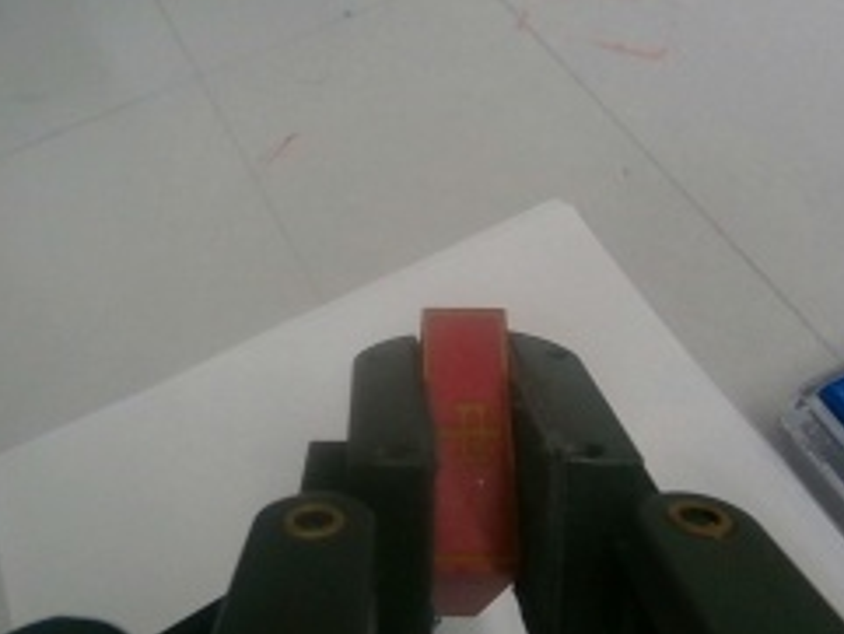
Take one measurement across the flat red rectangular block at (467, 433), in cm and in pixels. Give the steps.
Physical span ≈ 4.1 cm
Edges: (463, 308), (475, 616)
Apparent span = √((475 - 463)² + (616 - 308)²) = 308 px
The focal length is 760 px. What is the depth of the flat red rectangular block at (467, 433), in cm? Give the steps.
Distance = focal length · physical span / apparent span = 760 · 4.1 / 308 = 10.1 cm
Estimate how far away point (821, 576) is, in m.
0.139
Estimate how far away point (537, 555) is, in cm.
7.9
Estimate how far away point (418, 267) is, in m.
0.183
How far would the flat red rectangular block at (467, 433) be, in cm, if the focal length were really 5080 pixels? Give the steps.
Distance = focal length · physical span / apparent span = 5080 · 4.1 / 308 = 67.6 cm
